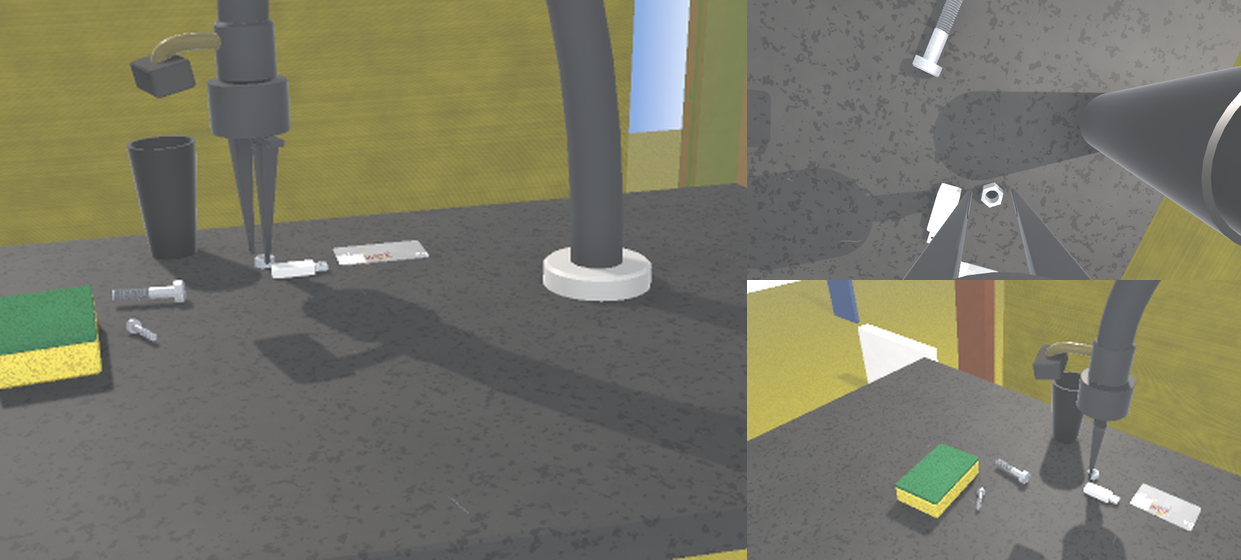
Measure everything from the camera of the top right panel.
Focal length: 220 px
Query: So how far away from us is the cup @ column 1178, row 141 in this picture? No need to be exact. Spell it out.
Result: seventy-eight millimetres
Query: In this picture, how far from the camera is the plug @ column 943, row 207? No need to be exact. Spell it out.
Result: one hundred seventy-six millimetres
Query: How far away does the bolt @ column 938, row 39 sit from the point where this was shot? No need to be exact. Spell it out.
Result: one hundred forty-eight millimetres
Query: How much distance separates the camera from the spot at column 965, row 79? No need to be exact. Spell it out.
Result: one hundred sixty-eight millimetres
Query: Depth of the nut @ column 991, row 200 from the viewer? No need to be exact. Spell it out.
Result: one hundred eighty-two millimetres
